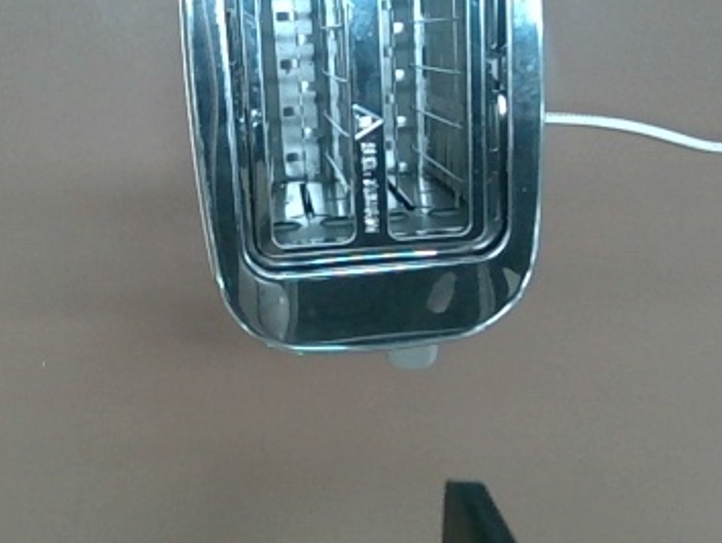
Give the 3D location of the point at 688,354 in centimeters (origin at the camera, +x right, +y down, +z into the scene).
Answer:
(23.2, 5.8, 59.9)

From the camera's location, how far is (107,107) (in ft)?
1.633

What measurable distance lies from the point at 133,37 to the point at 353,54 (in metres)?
0.218

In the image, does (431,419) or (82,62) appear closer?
(82,62)

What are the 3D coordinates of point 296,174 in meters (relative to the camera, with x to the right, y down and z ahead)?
(-0.039, -0.058, 0.470)

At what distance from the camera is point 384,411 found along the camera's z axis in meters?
0.583

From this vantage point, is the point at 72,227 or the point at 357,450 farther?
the point at 357,450

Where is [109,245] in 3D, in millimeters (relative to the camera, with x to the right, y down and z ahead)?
(-172, -17, 524)

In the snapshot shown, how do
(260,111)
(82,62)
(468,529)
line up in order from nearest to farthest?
(468,529) < (260,111) < (82,62)

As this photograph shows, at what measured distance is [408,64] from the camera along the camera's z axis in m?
0.421

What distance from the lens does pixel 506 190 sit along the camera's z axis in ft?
1.189

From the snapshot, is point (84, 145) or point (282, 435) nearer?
point (84, 145)

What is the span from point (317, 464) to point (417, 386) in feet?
0.305

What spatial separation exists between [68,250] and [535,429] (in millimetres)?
358

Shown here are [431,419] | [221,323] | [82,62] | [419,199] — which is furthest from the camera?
[431,419]

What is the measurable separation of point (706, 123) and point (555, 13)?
129 mm

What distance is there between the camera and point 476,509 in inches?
5.54

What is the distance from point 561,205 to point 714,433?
0.701 feet

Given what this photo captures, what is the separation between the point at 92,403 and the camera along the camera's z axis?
1.818ft

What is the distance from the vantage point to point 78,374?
54.7cm

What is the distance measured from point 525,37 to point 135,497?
16.88 inches

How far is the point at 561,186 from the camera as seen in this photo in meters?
0.552

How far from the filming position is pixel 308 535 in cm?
60.5
